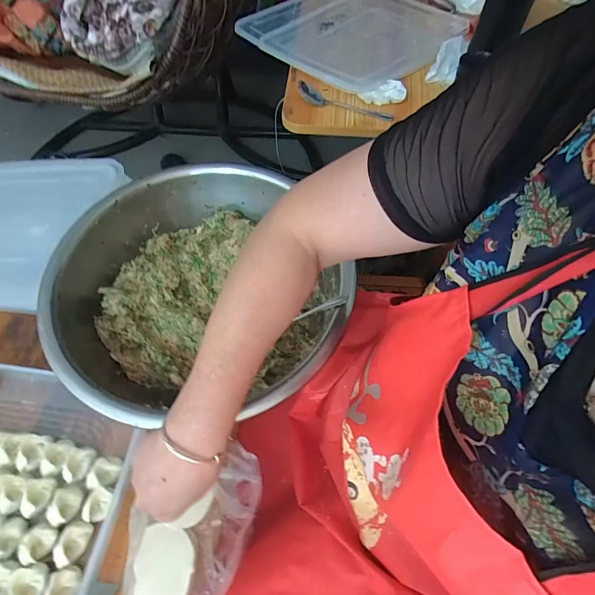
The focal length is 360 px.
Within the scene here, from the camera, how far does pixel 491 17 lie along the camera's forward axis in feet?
1.70

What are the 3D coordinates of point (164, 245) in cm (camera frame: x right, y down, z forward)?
(-20.8, -8.2, 56.6)

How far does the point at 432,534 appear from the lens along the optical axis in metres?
0.22

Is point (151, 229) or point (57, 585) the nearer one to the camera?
point (57, 585)

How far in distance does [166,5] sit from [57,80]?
0.37 meters

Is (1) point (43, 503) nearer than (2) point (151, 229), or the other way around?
(1) point (43, 503)

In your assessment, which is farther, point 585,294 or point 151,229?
point 151,229

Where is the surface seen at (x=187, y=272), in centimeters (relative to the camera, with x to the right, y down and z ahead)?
(-16.4, -3.7, 53.9)

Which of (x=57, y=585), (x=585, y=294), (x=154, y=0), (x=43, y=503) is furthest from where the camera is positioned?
(x=154, y=0)

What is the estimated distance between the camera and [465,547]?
0.677 feet

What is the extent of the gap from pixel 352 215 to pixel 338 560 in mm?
406

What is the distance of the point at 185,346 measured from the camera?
507 millimetres

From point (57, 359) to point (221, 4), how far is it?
2.568ft

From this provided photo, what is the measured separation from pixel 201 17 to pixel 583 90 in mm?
786

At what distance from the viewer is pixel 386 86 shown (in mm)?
566

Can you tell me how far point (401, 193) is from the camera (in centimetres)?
25.1

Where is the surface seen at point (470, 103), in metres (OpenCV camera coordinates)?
(0.100, -0.111, 0.208)

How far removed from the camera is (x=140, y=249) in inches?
23.32

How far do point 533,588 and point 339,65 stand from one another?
0.68m

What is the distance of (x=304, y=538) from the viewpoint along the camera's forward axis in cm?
46.8

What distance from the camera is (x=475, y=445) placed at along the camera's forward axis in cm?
23.6

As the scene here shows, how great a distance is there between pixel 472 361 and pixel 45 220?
2.175ft

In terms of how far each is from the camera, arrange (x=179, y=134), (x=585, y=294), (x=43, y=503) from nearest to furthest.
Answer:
(x=585, y=294) → (x=43, y=503) → (x=179, y=134)
